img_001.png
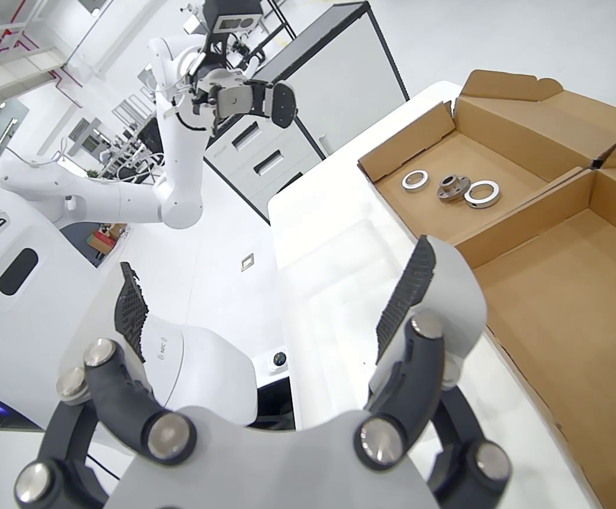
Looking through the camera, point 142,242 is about 438 centimeters away.
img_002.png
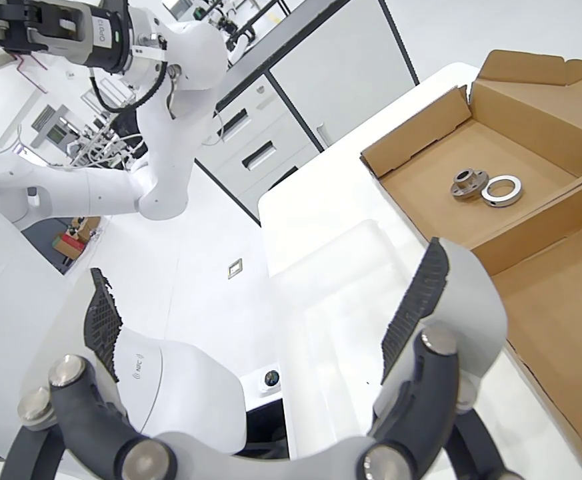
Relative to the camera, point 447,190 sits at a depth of 54 centimeters.
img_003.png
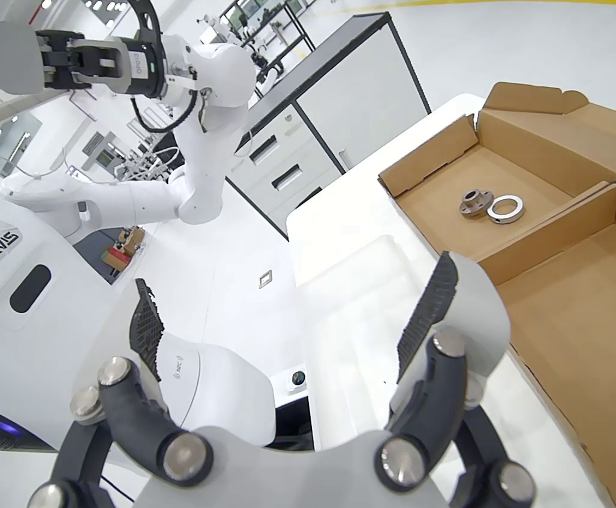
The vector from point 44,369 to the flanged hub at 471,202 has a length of 64 centimeters.
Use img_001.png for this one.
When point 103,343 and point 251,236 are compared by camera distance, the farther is point 251,236.
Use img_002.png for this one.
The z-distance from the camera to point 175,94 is 40 centimeters.
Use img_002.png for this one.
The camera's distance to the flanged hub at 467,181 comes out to 50 centimeters.
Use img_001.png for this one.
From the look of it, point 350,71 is 93 centimeters from the camera.
